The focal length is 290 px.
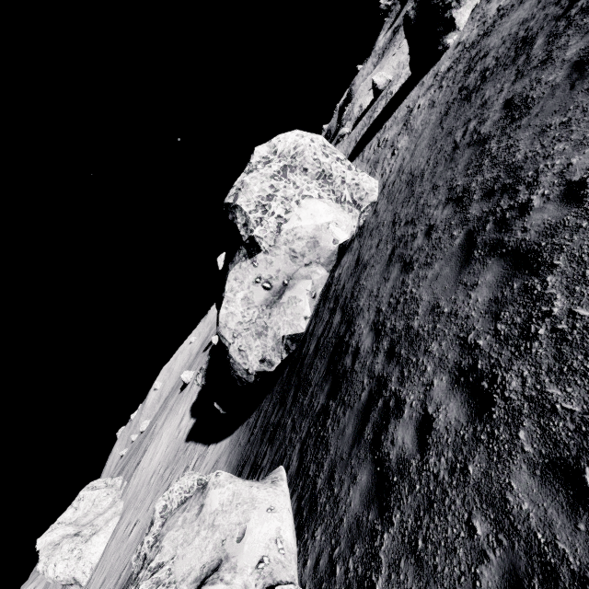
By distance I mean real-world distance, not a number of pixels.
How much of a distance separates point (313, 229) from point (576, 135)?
10.3 meters

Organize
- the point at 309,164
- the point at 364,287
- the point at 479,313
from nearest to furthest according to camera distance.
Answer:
the point at 479,313
the point at 364,287
the point at 309,164

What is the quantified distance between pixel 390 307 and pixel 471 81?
12.0m

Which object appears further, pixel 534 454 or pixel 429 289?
pixel 429 289

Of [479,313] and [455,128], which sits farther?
[455,128]

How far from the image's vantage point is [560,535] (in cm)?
241

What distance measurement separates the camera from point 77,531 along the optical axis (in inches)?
1532

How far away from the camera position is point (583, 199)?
4070mm

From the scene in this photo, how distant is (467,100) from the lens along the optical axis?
38.8ft

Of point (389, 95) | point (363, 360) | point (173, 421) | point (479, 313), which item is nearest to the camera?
point (479, 313)

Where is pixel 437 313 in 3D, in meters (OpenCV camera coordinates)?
(2.83, 0.37, 5.83)

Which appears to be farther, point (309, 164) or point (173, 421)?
point (173, 421)

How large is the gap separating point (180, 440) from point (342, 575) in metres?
37.0

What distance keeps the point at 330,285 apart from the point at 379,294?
762 centimetres

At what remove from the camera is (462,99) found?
498 inches

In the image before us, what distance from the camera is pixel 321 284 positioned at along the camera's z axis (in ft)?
51.1

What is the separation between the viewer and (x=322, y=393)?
943 cm

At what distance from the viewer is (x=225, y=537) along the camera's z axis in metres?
5.59

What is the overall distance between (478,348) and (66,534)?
5621 centimetres

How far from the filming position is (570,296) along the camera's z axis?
3.48 meters

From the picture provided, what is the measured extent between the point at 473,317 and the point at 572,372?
1.86 metres

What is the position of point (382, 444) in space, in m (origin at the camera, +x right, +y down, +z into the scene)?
(1.55, 2.66, 5.20)

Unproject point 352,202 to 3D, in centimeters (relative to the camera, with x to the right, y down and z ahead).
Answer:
(326, -516, 1644)
